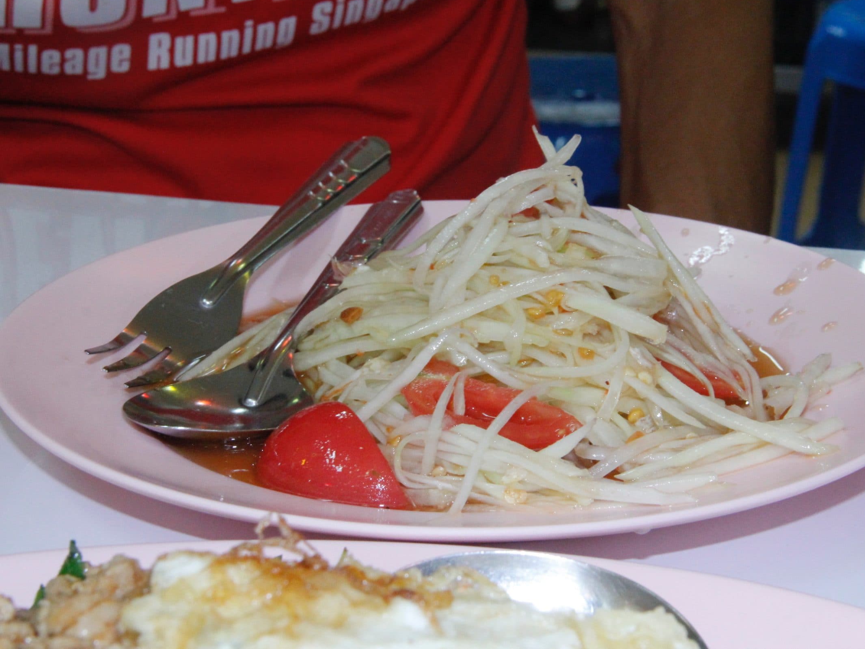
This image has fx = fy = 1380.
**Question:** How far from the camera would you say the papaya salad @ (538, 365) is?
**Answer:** 40.1 centimeters

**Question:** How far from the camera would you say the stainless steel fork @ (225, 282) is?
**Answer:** 44.5 centimeters

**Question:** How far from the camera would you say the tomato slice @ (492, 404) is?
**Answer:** 38.1 centimeters

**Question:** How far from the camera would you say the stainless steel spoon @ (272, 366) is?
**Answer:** 39.9 centimeters

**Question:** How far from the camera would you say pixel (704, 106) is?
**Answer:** 71.8 centimeters

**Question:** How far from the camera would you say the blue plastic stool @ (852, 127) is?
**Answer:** 115.5 centimeters

